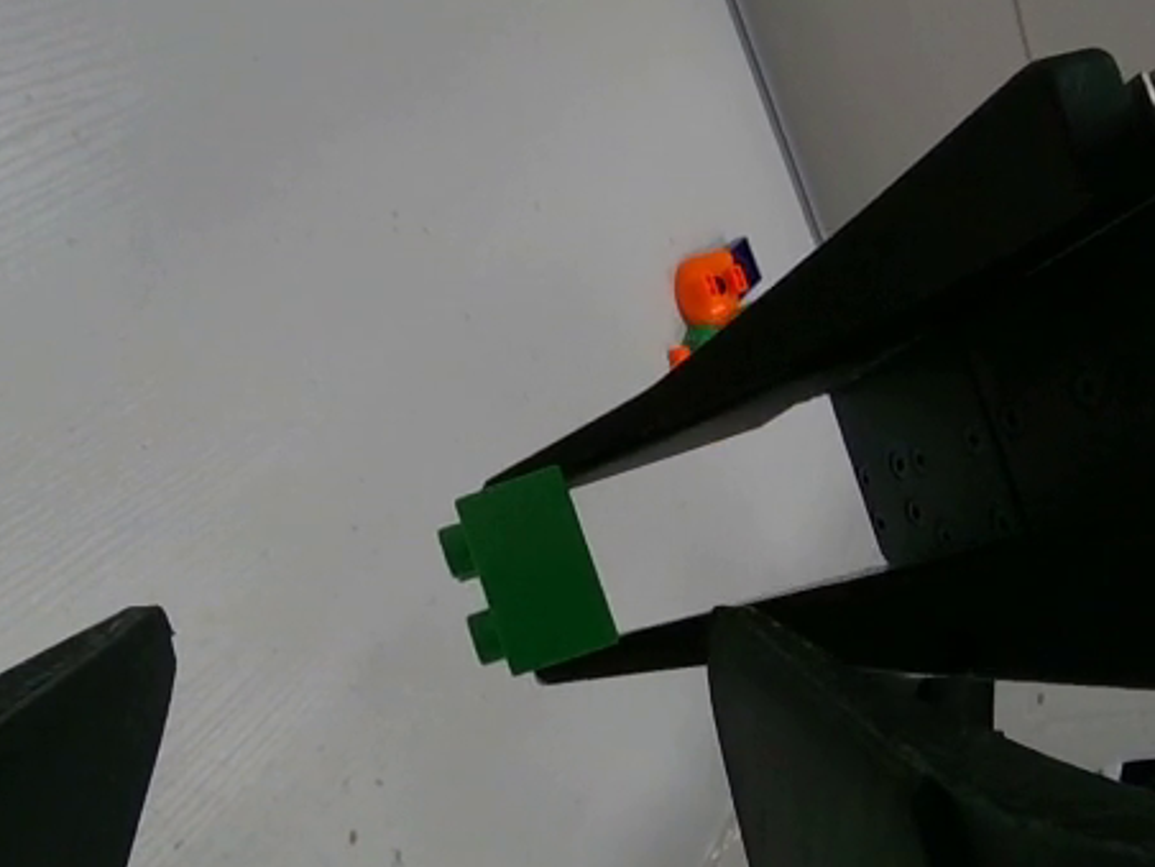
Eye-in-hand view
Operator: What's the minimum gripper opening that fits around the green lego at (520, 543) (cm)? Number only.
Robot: 1.8
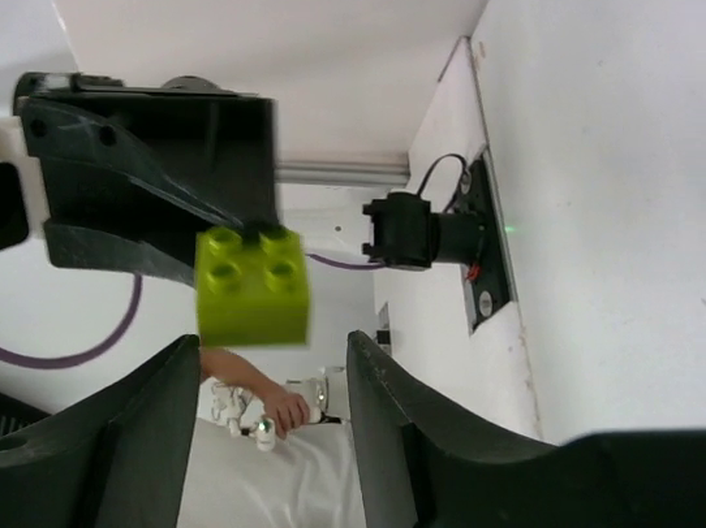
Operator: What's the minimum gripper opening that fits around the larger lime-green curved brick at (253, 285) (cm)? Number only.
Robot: 3.1
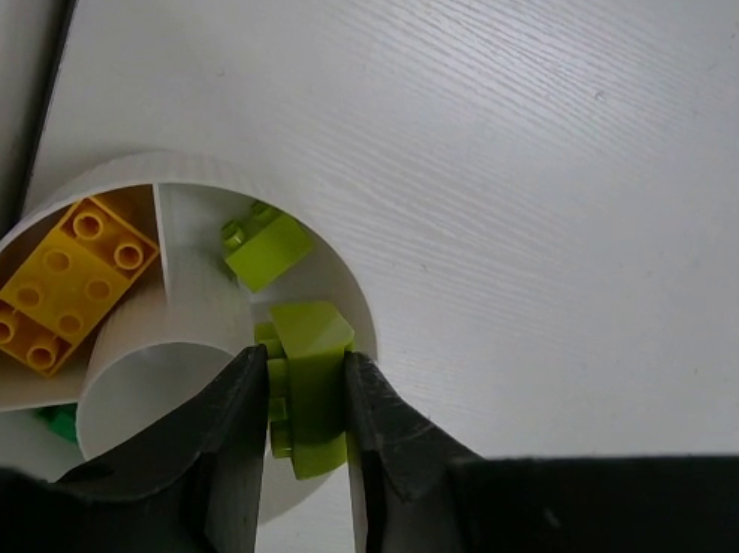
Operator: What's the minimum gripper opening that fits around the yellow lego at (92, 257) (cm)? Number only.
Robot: 3.0
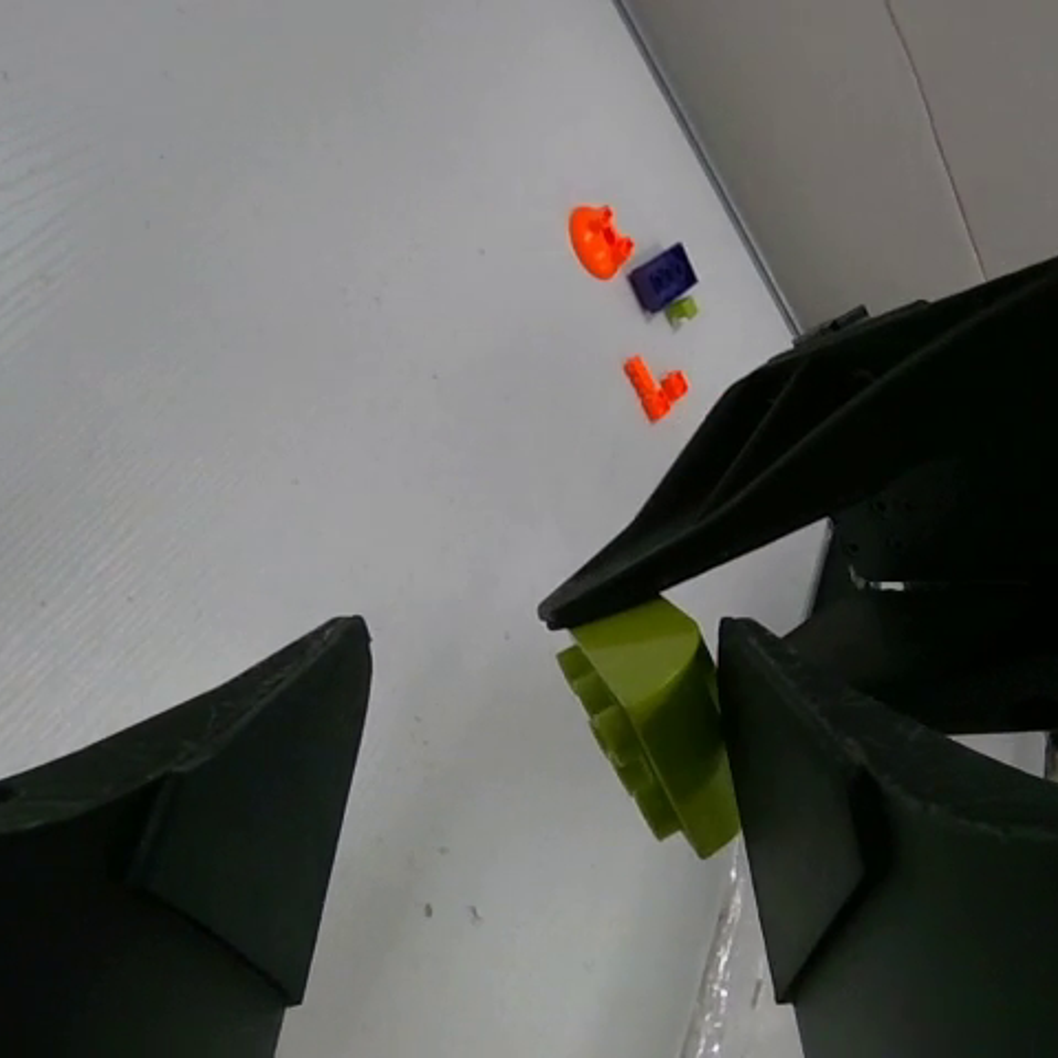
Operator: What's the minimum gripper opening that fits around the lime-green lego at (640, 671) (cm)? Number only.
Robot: 1.9
